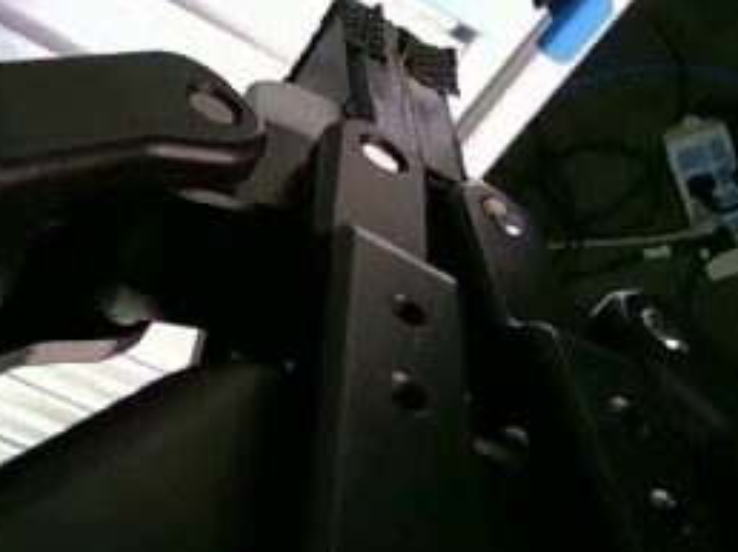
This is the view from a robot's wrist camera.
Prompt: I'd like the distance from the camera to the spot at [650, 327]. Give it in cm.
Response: 11.8 centimetres

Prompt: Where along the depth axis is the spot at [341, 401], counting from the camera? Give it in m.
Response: 0.082 metres

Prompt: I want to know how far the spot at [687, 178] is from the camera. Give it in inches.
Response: 54.4 inches

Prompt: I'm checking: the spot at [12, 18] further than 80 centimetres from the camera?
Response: no

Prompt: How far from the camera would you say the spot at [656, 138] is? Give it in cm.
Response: 136.7 centimetres

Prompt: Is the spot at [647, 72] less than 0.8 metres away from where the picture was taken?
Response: no

